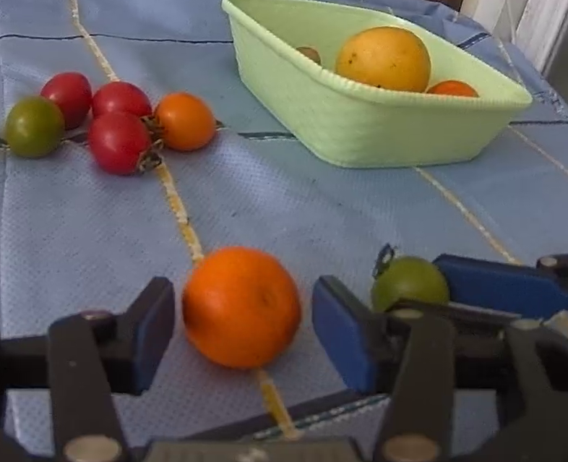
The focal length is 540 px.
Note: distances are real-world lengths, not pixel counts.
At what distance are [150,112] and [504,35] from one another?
567 millimetres

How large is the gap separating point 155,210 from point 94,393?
0.150 meters

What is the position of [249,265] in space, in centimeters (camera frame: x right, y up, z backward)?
(-1.0, -1.0, -15.4)

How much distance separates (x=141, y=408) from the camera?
5.81 inches

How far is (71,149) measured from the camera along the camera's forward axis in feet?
0.769

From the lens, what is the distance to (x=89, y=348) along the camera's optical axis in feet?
0.290

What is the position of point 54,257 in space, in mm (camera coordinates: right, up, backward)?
(-82, -11, -182)

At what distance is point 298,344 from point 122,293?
0.206 feet

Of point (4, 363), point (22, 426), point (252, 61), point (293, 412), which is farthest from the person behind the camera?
point (252, 61)

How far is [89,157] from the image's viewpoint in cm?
23.3

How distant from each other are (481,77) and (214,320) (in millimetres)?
294

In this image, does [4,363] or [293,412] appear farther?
[293,412]

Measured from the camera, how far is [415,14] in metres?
0.537

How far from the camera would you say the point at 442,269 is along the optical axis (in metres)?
0.199

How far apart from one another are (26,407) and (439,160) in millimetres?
263

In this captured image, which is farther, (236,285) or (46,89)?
(46,89)

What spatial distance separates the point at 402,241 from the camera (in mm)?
249

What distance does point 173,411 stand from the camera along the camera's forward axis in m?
0.150

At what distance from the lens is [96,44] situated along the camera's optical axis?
349 millimetres

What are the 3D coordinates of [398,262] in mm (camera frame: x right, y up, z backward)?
(41, -12, -193)

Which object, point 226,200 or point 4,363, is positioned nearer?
point 4,363

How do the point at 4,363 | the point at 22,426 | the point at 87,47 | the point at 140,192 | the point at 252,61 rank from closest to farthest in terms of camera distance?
the point at 4,363, the point at 22,426, the point at 140,192, the point at 252,61, the point at 87,47

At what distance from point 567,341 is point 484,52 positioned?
0.555m
